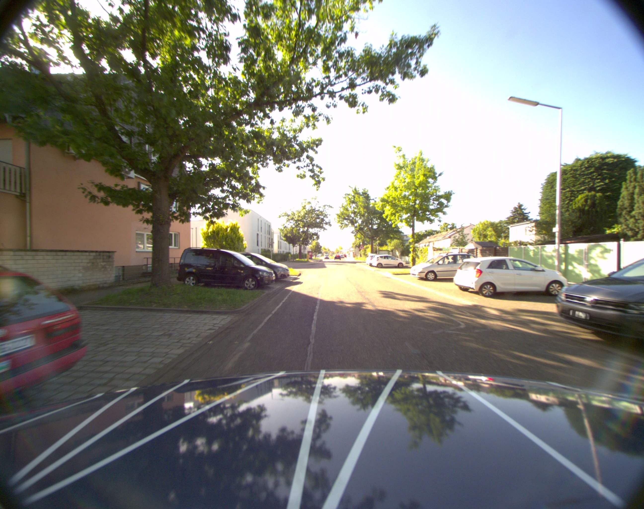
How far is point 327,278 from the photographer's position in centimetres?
1550

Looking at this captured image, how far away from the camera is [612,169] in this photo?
48.2 ft

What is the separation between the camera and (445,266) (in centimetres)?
1352

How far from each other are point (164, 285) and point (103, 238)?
25.8ft

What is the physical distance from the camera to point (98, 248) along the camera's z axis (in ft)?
38.4

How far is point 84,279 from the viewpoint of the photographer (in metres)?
8.22

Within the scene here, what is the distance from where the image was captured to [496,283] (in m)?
8.30

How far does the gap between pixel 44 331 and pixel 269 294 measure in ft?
24.8

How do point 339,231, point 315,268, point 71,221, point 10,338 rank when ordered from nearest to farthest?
point 10,338 → point 71,221 → point 315,268 → point 339,231

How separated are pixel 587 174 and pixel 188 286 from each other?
25352mm

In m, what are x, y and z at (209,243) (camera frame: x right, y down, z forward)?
(-10.43, -1.27, 20.79)

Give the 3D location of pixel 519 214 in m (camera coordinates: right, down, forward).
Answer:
(56.00, -11.97, 64.39)

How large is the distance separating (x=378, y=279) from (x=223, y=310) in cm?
1027

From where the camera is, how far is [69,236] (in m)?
10.4

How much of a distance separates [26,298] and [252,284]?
7.68 meters

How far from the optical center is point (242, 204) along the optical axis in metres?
9.83

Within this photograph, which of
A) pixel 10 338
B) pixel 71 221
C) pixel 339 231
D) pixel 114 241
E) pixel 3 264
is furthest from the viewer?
pixel 339 231

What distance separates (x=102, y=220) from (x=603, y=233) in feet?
89.1

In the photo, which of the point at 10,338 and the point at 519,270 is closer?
the point at 10,338

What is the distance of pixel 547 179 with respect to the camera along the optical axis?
17504 millimetres

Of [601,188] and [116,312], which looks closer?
[116,312]

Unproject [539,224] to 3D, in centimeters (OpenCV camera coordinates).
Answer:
(1362, -206, 1425)

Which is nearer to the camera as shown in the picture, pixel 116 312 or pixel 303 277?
pixel 116 312
